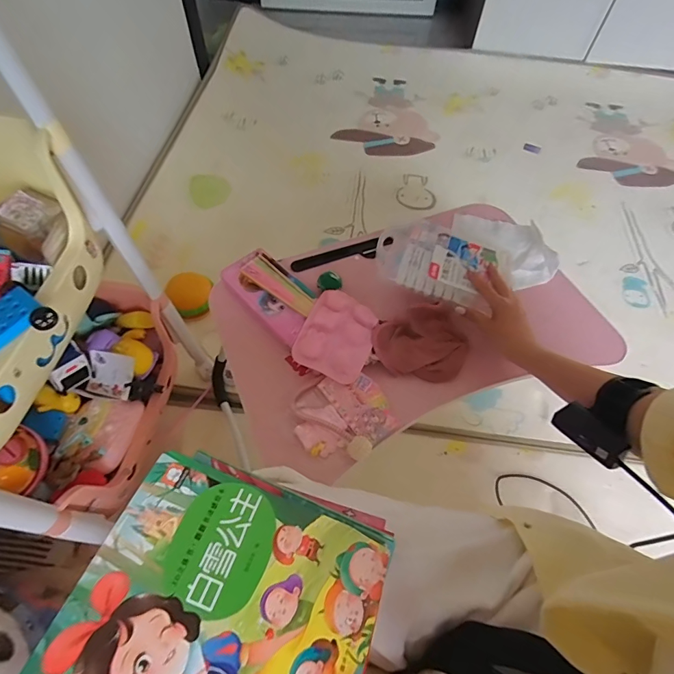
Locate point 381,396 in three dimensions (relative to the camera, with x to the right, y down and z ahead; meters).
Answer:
(0.062, 0.083, 0.557)

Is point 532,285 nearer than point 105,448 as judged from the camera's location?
No

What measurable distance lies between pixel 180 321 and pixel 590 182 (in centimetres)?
120.0

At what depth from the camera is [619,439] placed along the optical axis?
1.297ft

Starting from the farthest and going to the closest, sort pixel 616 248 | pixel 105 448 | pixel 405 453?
pixel 616 248 → pixel 405 453 → pixel 105 448

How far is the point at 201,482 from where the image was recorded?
313 millimetres

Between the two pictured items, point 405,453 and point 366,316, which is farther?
point 405,453

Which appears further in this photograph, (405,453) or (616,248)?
(616,248)

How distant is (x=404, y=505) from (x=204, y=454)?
222 mm

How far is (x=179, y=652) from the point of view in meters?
0.26

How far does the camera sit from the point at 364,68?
5.090ft

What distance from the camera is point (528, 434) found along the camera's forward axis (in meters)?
0.83

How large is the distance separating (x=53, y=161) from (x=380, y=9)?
73.03 inches

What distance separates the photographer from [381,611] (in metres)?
0.34

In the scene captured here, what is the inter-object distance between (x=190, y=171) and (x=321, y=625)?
1.26 metres

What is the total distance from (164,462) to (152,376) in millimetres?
469

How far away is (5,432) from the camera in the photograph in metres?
0.41

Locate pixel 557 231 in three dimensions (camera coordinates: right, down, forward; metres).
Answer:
(0.596, -0.284, 1.086)

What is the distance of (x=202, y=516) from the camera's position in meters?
0.30

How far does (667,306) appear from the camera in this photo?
97.8 centimetres

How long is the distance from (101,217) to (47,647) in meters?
0.45

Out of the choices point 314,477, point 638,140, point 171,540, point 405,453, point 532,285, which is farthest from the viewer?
point 638,140

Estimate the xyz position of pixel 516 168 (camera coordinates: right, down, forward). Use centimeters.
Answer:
(56.7, -53.2, 127.4)
